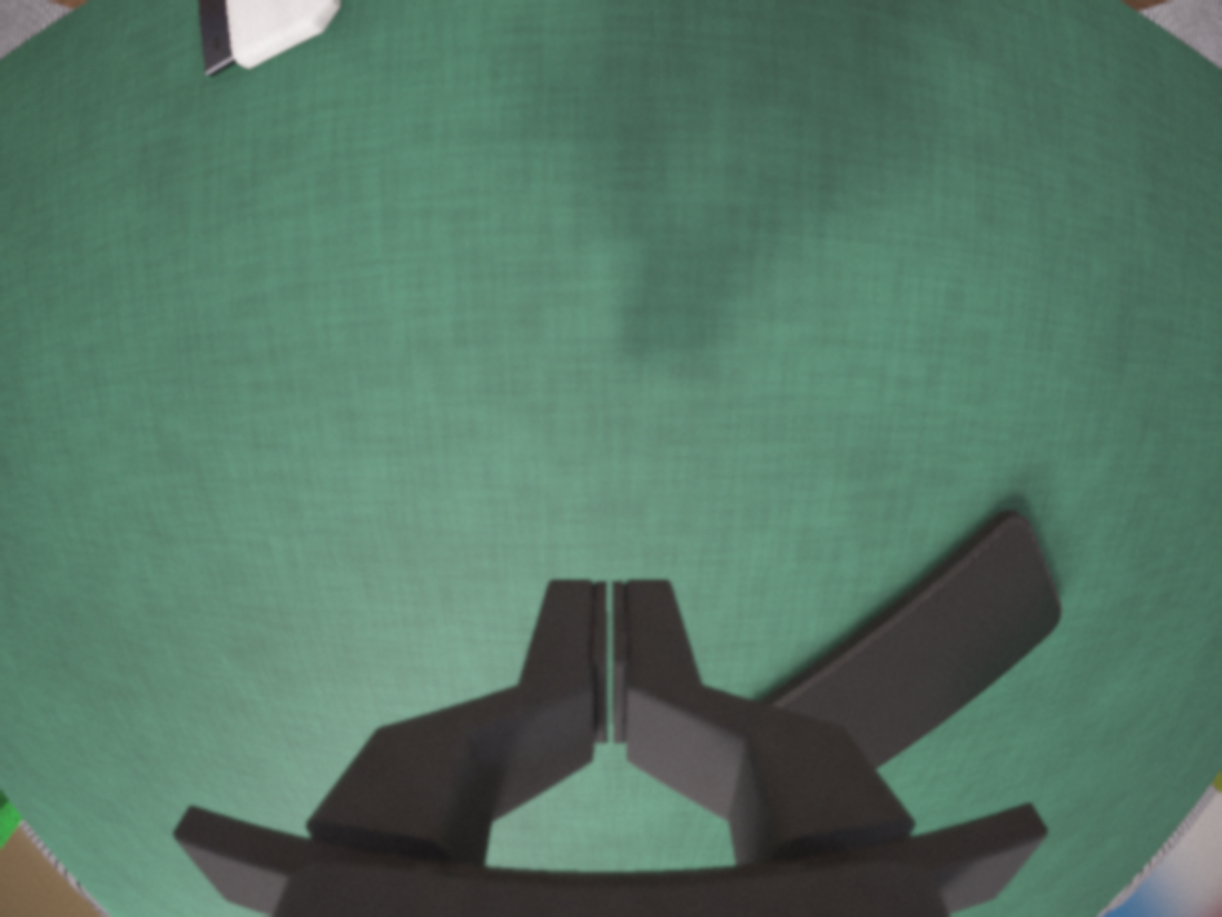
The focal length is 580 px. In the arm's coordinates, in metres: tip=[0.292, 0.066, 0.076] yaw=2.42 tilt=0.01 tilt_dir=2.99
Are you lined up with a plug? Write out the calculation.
Plug: at (256, 29)
Where the gripper would land: (607, 503)
Error right in the picture ≈ -0.092 m
Error up in the picture ≈ 0.138 m
Picture right, in the arm's axes = (cos(yaw), sin(yaw)) = (cos(2.42), sin(2.42)) = (-0.751, 0.661)
Picture up, in the arm's axes = (-sin(yaw), cos(yaw)) = (-0.661, -0.751)
Move = error right × picture right + error up × picture up = -0.092 × (-0.751, 0.661) + 0.138 × (-0.661, -0.751) = (-0.022, -0.164) m
Target = tip + move = (0.292, 0.066) + (-0.022, -0.164) = (0.270, -0.098) m
Length of the move = √((-0.022)² + (-0.164)²) = 0.165 m
Lined up (within 0.02 m)? 0.165 ≥ 0.02, so no
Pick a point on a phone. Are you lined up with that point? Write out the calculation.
Phone: at (934, 644)
Where the gripper would land: (607, 503)
Error right in the picture ≈ 0.111 m
Error up in the picture ≈ -0.052 m
Picture right, in the arm's axes = (cos(yaw), sin(yaw)) = (cos(2.42), sin(2.42)) = (-0.751, 0.661)
Picture up, in the arm's axes = (-sin(yaw), cos(yaw)) = (-0.661, -0.751)
Move = error right × picture right + error up × picture up = 0.111 × (-0.751, 0.661) + (-0.052) × (-0.661, -0.751) = (-0.049, 0.112) m
Target = tip + move = (0.292, 0.066) + (-0.049, 0.112) = (0.243, 0.178) m
Length of the move = √((-0.049)² + 0.112²) = 0.122 m
Lined up (within 0.02 m)? 0.122 ≥ 0.02, so no
